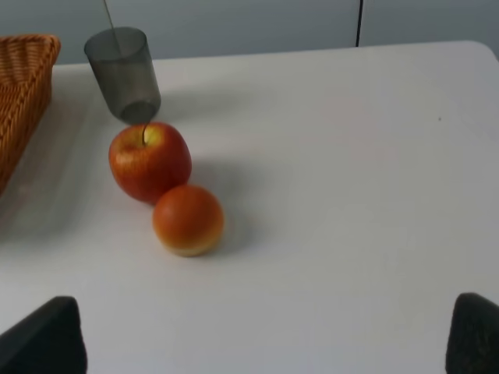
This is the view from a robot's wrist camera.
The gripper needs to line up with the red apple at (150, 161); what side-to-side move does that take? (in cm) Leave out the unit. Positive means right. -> -9.4
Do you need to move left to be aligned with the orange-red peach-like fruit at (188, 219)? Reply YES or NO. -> YES.
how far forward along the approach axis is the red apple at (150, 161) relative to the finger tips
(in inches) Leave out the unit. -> 12.3
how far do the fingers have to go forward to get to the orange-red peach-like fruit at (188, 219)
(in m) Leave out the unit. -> 0.269
